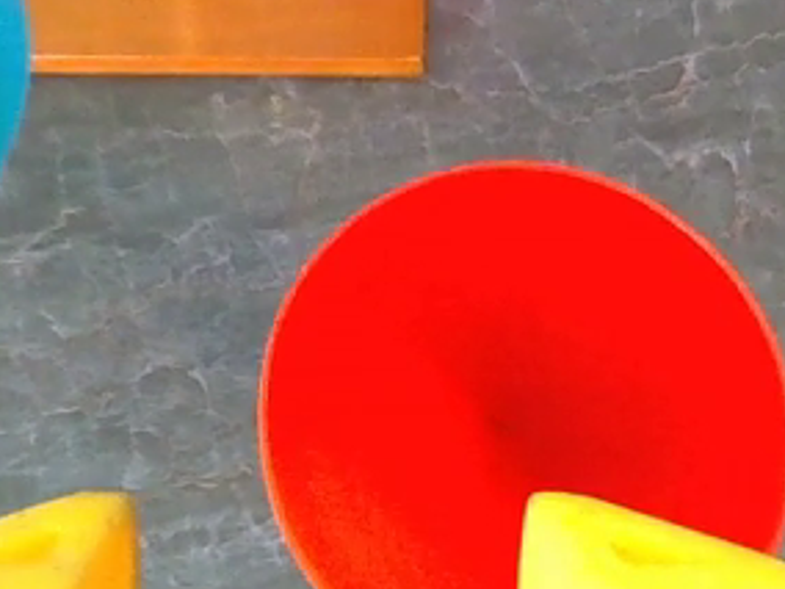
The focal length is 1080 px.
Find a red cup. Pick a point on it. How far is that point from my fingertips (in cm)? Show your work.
Where the fingertips would meet: pixel (333, 546), depth ≈ 9.3 cm
Red cup: pixel (639, 358), depth ≈ 18.2 cm
Forward = object depth − fingertip depth = 18.2 − 9.3 = 8.9 cm
Right of the fingertips ≈ 5.2 cm
Down from the fingertips ≈ 0.2 cm
Total distance = √(forward² + right² + down²) = √(8.9² + 5.2² + 0.2²) = 10.3 cm
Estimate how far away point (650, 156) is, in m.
0.342
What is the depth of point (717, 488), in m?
0.170
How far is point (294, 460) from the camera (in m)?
0.177
